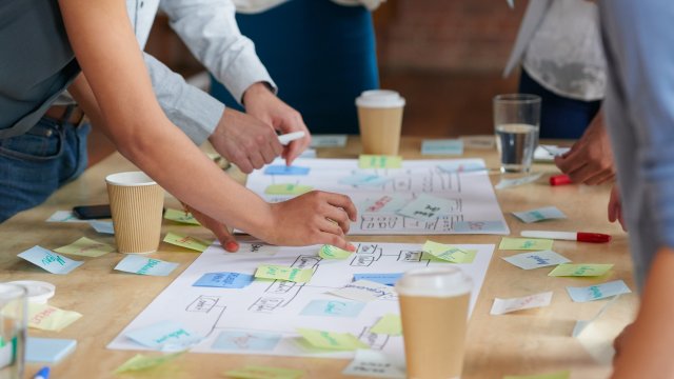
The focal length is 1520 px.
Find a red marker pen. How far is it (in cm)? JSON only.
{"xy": [569, 236], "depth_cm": 223.6}
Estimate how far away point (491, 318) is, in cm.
190.2
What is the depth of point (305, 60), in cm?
338.2
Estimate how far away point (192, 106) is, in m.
2.549
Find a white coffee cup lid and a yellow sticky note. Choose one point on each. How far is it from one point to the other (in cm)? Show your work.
White coffee cup lid: at (434, 282), depth ≈ 165.6 cm
Yellow sticky note: at (332, 340), depth ≈ 181.7 cm
Gap in the image plane ≈ 13.7 cm
Depth gap = 181.7 - 165.6 = 16.1 cm
Total distance = sqrt(gap in the image plane^2 + depth gap^2) = sqrt(13.7^2 + 16.1^2) = 21.1 cm
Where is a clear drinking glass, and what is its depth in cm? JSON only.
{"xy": [516, 130], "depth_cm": 269.4}
